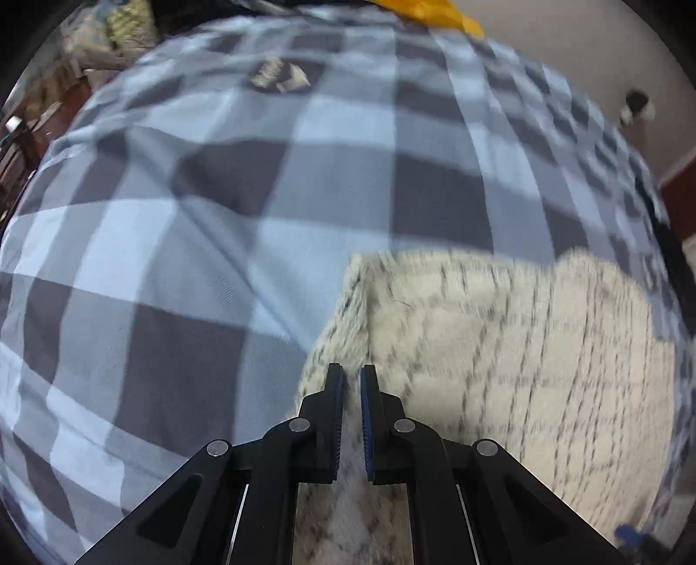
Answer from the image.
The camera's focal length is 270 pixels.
Depth of the spot at pixel (247, 221) from the viewer, in cm? Roughly is fine. -> About 14 centimetres.
Check whether the distance from the camera to the spot at pixel (266, 244) is below 20 centimetres. Answer yes or no. -> Yes.
Need depth of the spot at pixel (286, 183) from the camera. Give it in cm. Roughly is fine. -> About 15 centimetres.
The spot at pixel (247, 221) and the spot at pixel (268, 148): distance, in cm? Roughly is fine. -> About 7 centimetres.
The spot at pixel (374, 182) is how far from the camera, in cm? Roughly is fine. -> About 16 centimetres.
what is distance of the spot at pixel (191, 162) to the camera
Give it in cm. Roughly is fine. -> About 15 centimetres.
